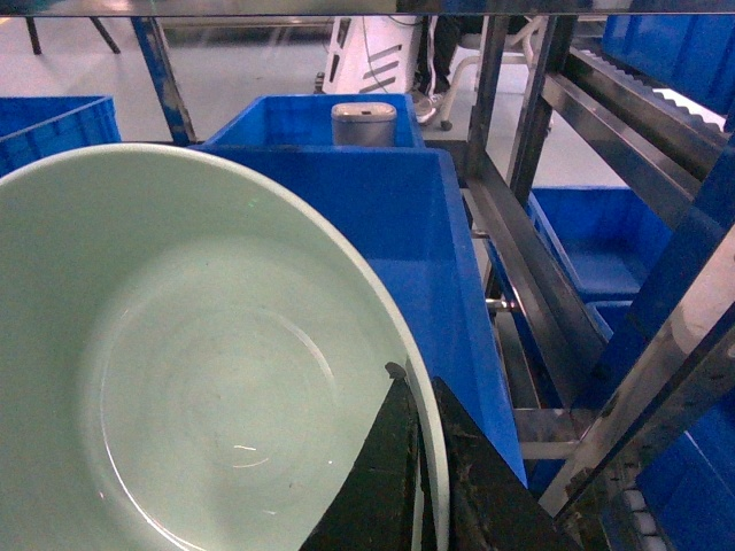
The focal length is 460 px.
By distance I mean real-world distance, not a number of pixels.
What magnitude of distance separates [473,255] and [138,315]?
31.6cm

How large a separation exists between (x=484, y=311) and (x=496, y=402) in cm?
8.9

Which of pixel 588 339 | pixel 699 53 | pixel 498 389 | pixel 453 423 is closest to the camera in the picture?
pixel 453 423

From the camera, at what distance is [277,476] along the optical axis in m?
0.12

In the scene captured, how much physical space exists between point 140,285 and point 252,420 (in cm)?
4.5

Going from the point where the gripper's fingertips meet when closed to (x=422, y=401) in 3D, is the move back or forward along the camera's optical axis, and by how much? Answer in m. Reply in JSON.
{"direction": "back", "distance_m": 0.020}

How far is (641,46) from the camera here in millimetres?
842

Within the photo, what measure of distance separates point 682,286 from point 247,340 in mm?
311

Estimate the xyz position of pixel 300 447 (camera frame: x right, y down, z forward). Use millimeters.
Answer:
(-20, 41, 115)

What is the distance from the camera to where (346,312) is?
0.324ft

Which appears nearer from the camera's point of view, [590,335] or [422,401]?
[422,401]

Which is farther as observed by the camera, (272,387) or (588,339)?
(588,339)

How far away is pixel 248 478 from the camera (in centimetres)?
11.8

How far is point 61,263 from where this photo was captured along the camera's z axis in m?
0.10

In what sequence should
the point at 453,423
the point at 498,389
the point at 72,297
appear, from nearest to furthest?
1. the point at 453,423
2. the point at 72,297
3. the point at 498,389

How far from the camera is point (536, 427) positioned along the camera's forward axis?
0.46 m

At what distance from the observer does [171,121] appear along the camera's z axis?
38.72 inches

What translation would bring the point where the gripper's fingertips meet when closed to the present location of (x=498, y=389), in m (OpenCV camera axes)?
(0.062, 0.039, 0.171)

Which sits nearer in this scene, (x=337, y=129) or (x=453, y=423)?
(x=453, y=423)

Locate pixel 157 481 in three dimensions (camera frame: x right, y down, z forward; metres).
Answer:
(-0.060, 0.053, 0.122)

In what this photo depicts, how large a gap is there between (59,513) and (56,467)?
1.1cm

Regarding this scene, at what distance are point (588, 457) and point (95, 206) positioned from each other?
0.51m

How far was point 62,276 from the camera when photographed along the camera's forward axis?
10.7 cm

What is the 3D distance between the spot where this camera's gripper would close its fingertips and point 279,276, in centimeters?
4.1

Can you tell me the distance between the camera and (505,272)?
72.7cm

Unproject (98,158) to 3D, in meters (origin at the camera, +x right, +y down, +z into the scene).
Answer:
(-0.051, -0.023, 0.082)

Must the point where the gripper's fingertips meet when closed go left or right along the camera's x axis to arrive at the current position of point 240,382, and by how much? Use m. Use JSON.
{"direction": "left", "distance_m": 0.045}
